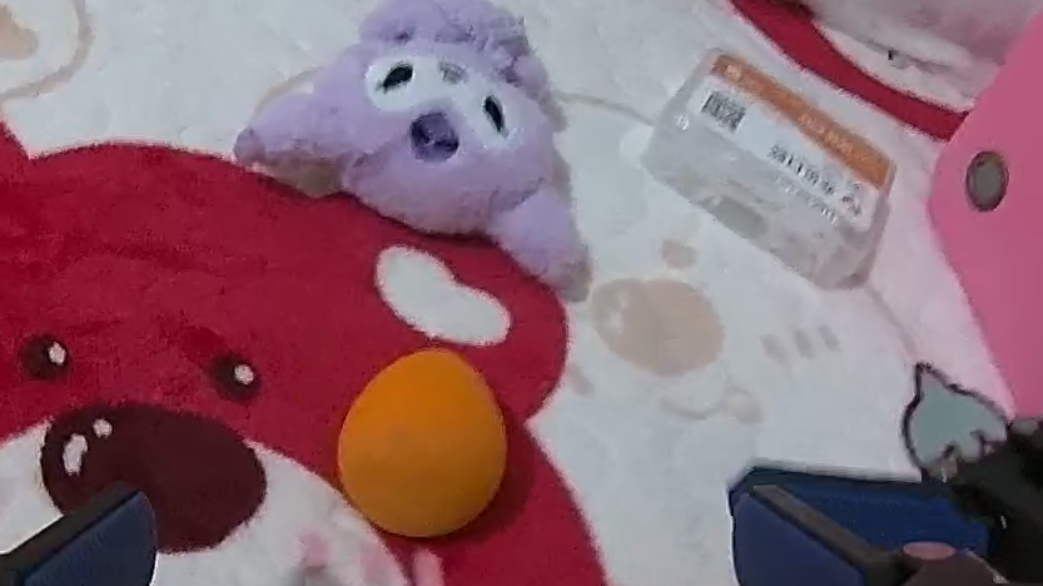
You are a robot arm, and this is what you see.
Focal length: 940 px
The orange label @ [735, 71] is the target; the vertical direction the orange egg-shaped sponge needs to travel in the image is up.
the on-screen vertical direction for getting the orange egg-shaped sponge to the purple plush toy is up
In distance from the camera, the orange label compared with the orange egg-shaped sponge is farther.
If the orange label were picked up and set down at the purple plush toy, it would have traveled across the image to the left.
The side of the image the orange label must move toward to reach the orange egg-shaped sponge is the left.
